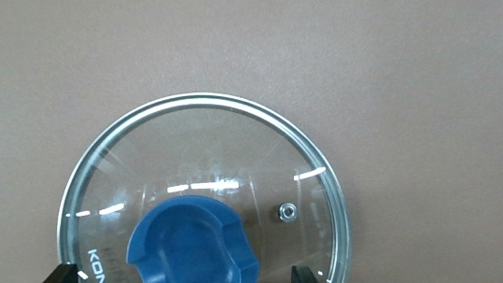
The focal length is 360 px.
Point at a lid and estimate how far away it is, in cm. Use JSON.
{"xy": [192, 164], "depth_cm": 21.9}
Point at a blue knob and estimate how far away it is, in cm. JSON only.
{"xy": [190, 252], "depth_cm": 16.5}
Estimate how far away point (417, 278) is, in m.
0.208
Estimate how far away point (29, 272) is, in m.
0.222
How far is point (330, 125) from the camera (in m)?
0.215
